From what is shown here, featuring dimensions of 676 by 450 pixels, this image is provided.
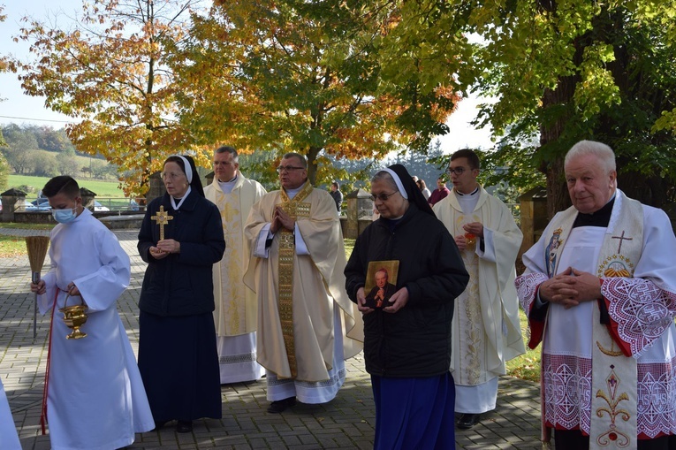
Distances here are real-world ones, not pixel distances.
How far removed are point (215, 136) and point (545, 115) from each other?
418 inches

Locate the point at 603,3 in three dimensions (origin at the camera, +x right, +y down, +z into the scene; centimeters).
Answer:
(312, -259, 921)

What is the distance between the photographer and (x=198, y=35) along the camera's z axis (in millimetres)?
18391

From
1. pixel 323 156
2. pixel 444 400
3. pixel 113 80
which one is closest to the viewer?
pixel 444 400

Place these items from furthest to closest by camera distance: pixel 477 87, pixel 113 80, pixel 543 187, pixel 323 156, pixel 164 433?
1. pixel 113 80
2. pixel 323 156
3. pixel 543 187
4. pixel 477 87
5. pixel 164 433

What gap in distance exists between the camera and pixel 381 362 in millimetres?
4602

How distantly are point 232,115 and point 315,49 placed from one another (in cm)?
243

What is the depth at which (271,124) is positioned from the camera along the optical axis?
1756 centimetres

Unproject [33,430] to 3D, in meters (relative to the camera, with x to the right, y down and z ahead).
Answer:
(-2.42, 1.62, 6.23)

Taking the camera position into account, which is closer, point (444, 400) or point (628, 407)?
point (628, 407)

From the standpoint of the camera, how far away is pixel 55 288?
18.5 feet

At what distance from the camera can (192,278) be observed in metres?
6.24

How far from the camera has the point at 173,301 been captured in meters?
6.16

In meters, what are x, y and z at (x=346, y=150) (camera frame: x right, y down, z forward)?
(0.23, -1.90, 20.14)

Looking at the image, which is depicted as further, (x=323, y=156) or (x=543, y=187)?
(x=323, y=156)

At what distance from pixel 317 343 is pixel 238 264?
70.2 inches

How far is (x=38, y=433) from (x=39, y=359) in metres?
2.84

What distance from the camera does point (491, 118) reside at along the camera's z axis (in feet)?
31.8

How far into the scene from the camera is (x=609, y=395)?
3971mm

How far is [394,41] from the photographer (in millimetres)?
8781

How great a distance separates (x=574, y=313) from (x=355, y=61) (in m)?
7.59

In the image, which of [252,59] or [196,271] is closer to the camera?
[196,271]

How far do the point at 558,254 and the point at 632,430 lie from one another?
97 cm
